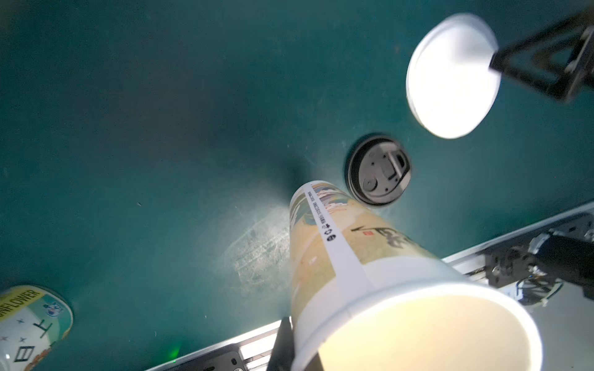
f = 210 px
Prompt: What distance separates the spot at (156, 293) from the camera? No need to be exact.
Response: I'd say 271 mm.

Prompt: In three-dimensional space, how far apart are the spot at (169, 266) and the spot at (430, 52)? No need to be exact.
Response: 417 mm or so.

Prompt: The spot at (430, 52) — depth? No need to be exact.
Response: Looks like 259 mm.

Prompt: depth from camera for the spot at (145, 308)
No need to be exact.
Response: Roughly 273 mm from the viewpoint.

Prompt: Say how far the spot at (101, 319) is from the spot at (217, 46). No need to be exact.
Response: 347 mm

